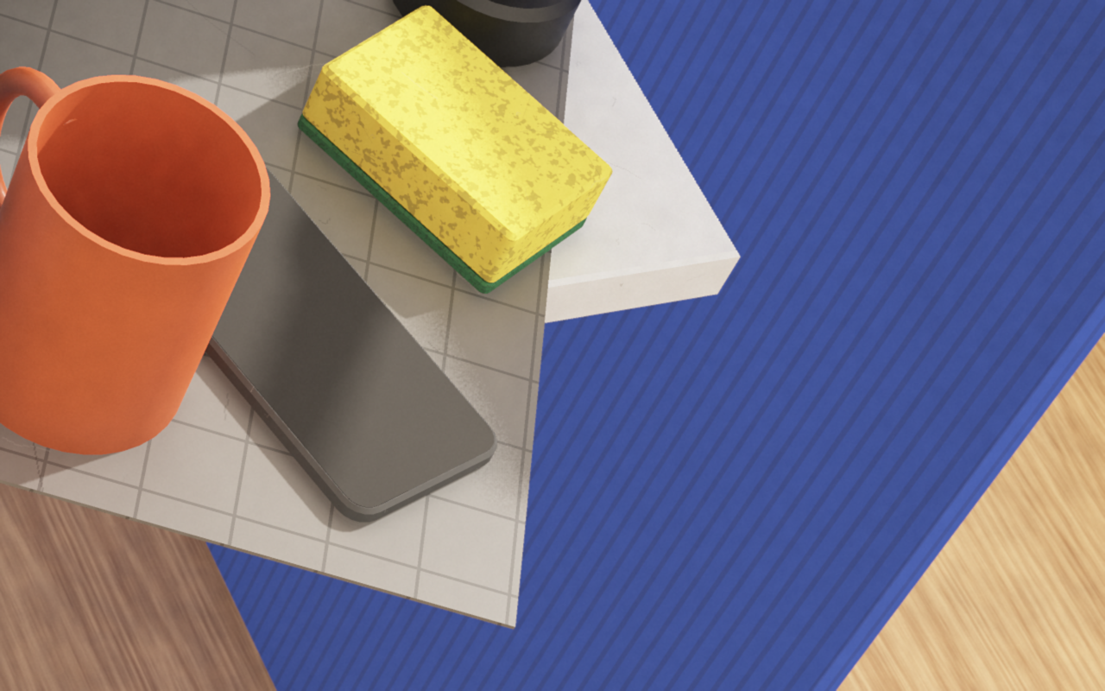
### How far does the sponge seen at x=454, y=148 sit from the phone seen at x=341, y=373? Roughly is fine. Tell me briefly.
Somewhere around 0.1 m.

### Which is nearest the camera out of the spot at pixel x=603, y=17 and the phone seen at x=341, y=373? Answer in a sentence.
That would be the phone seen at x=341, y=373.

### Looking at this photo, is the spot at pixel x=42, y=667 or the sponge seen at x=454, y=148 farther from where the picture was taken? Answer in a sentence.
The spot at pixel x=42, y=667 is farther.

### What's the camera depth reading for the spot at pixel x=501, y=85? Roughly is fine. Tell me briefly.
Close to 1.4 m.

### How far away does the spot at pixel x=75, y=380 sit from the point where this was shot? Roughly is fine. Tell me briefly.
Looks like 1.2 m.

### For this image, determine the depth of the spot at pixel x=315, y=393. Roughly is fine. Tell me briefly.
1.3 m or so.

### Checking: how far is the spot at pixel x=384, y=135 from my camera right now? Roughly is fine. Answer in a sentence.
It's about 1.3 m away.

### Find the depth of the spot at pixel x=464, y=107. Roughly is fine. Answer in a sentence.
That's 1.4 m.

